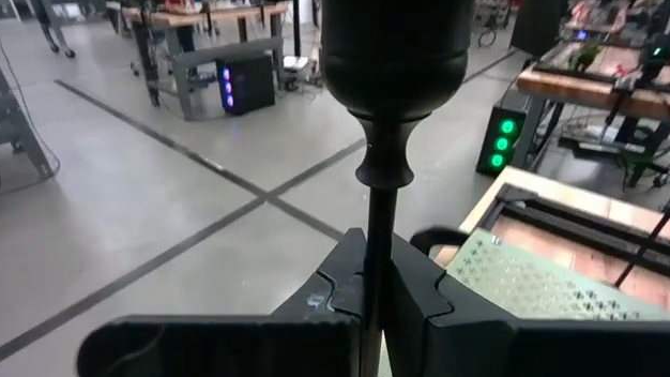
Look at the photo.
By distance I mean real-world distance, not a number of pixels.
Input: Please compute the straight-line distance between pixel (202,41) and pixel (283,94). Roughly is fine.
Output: 0.9m
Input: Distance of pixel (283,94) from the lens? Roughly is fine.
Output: 3.7m
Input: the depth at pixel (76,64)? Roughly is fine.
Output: 4.4m
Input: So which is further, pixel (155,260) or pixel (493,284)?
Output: pixel (155,260)
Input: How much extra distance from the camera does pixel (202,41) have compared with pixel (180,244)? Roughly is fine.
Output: 1.6m
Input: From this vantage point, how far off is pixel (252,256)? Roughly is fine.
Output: 1.7m
